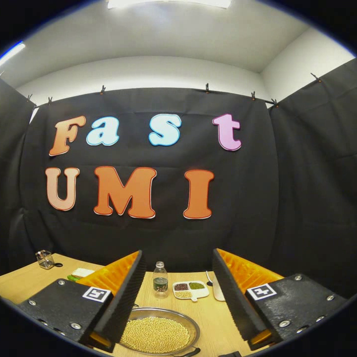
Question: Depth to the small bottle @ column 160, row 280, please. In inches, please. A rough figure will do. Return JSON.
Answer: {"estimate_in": 18}

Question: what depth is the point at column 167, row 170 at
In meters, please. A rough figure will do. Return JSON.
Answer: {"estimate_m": 0.86}

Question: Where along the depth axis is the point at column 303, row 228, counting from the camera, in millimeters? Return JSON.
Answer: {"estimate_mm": 643}

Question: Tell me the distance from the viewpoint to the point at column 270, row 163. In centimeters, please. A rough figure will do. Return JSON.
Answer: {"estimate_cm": 94}

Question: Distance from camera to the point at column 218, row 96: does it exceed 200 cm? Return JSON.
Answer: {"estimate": false}

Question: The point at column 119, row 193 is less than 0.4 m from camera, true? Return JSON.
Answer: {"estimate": false}

